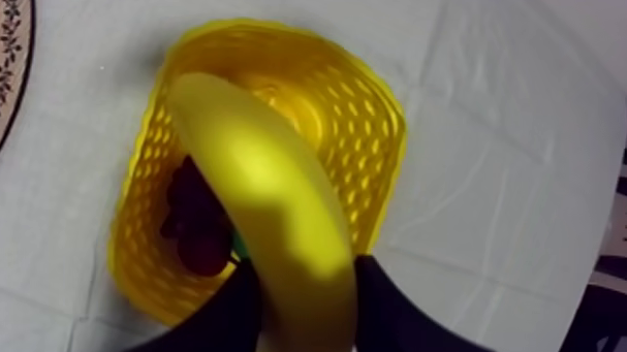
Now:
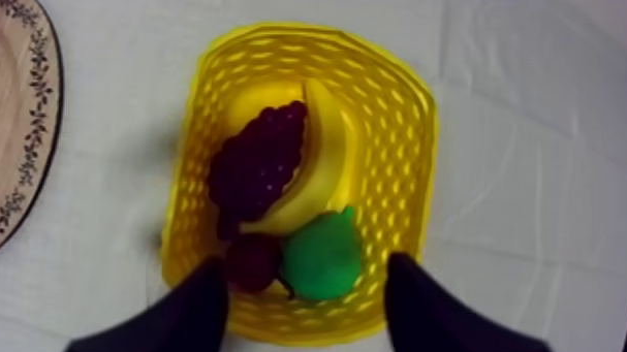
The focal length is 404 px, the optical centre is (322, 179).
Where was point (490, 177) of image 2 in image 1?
[450, 190]
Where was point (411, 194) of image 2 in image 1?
[364, 210]
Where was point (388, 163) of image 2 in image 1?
[348, 170]
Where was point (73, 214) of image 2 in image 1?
[31, 176]
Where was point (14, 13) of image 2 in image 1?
out of view
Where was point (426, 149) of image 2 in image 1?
[387, 169]
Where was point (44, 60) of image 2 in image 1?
[17, 14]
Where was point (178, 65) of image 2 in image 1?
[152, 35]
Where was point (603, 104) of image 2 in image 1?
[581, 134]
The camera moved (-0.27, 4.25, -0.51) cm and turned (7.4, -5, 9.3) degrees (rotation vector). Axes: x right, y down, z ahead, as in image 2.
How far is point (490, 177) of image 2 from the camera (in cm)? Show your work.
In image 1: (450, 190)
Lens distortion: too large to triangulate
Depth by eye ≈ 41.0 cm
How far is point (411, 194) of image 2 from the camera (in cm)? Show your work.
In image 1: (364, 210)
Lens distortion: small
Without the rotation = (364, 210) rotated by (-7.4, 5, -9.3) degrees = (410, 253)
Disparity in y = 253 - 194 = 59 px
Pixels from centre = 253 - 179 = 74 px
Depth = (focal length * move down - pixels from centre * move ahead) / disparity = (404 * 4.25 - 74 * (-0.51)) / 59 = (1717 - (-37.74)) / 59 = 1754.74 / 59 = 29.7 cm
